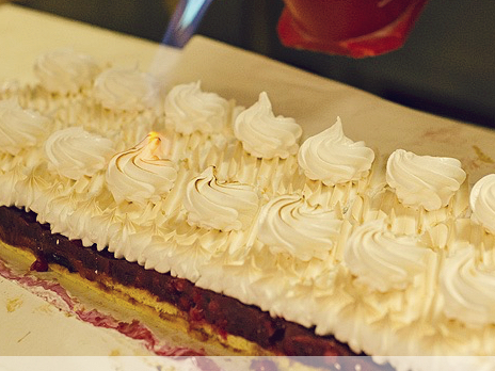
Prompt: How wide does the hand have to open to take the meringue swirl located at (x=384, y=257)?
Response: The true width of the meringue swirl located at (x=384, y=257) is 1.7 inches.

Prompt: How far is the meringue swirl located at (x=384, y=257) from me, looking through this camera?
Response: From the viewpoint of this photo, the meringue swirl located at (x=384, y=257) is 23.4 inches away.

